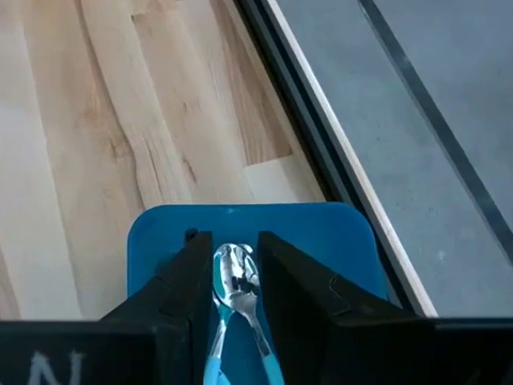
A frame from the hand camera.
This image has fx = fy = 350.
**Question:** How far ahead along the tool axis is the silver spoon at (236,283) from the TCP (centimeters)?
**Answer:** Still 8.0 cm.

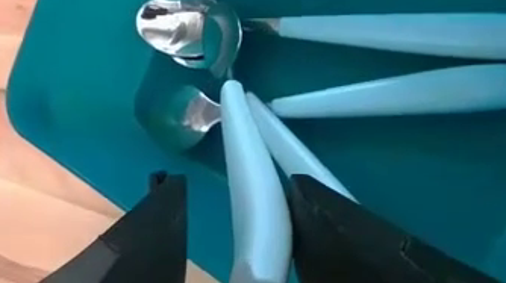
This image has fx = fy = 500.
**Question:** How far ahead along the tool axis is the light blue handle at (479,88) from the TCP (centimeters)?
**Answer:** Still 5.6 cm.

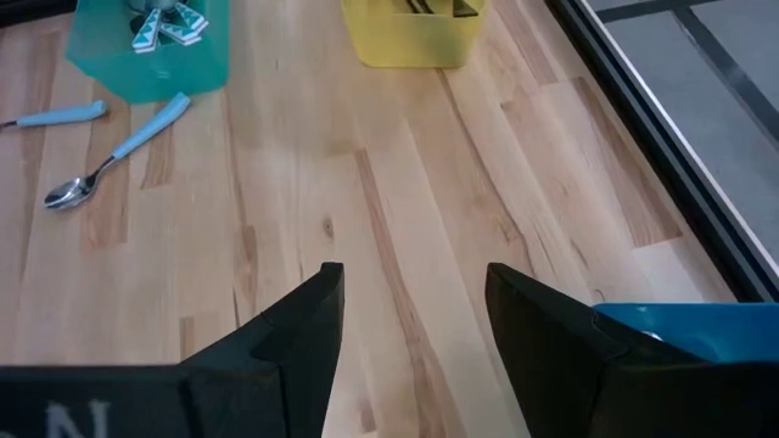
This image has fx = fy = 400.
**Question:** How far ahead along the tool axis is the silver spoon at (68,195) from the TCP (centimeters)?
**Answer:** Still 23.7 cm.

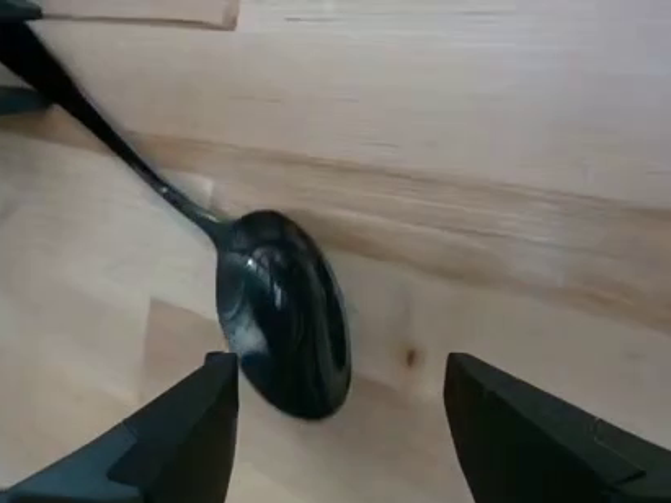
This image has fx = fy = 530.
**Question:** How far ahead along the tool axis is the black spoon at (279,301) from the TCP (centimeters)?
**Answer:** Still 2.9 cm.

